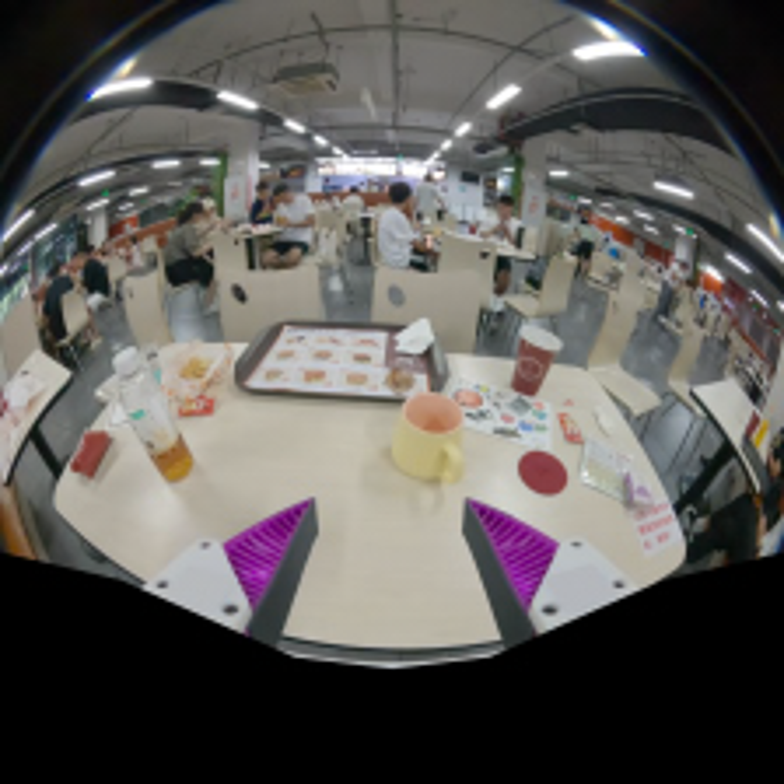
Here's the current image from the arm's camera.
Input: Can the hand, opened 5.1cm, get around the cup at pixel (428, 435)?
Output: no
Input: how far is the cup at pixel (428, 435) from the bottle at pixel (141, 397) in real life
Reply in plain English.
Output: Roughly 36.6cm.
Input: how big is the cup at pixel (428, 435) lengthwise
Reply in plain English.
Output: It comes to about 11.8cm.
